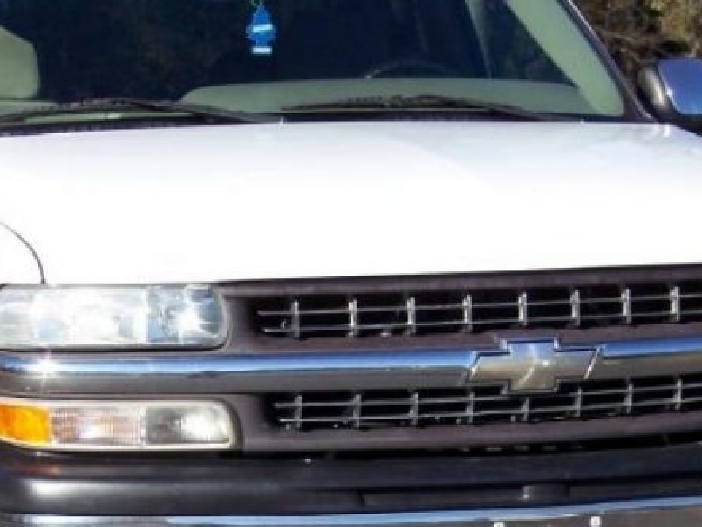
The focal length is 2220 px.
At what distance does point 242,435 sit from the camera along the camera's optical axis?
13.9ft

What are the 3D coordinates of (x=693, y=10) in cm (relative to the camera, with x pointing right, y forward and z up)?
(535, 3511, 395)

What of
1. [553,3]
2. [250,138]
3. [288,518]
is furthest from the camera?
[553,3]

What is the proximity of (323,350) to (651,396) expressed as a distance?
0.70 m

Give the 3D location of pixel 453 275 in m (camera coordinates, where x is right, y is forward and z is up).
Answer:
(0.20, 4.31, -0.02)

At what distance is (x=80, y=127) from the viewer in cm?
527

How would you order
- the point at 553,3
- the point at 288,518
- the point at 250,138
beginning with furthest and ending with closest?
the point at 553,3 > the point at 250,138 > the point at 288,518

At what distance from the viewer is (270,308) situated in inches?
168

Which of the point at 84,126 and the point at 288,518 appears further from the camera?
the point at 84,126

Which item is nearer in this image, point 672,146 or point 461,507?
point 461,507

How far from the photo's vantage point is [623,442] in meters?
4.45

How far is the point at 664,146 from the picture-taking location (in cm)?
524

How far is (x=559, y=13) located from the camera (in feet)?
20.3

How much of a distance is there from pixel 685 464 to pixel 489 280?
1.80ft

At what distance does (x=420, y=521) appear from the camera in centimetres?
422

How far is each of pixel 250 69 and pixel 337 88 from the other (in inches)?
9.1

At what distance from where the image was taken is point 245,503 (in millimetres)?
4159

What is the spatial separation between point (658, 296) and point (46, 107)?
1.69m

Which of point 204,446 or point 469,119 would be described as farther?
point 469,119

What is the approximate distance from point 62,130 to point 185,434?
1.26 metres

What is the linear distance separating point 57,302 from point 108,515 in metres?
0.42

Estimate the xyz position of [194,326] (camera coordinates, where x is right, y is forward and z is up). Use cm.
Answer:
(-30, 421, -12)

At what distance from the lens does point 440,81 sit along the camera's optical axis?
5.72m
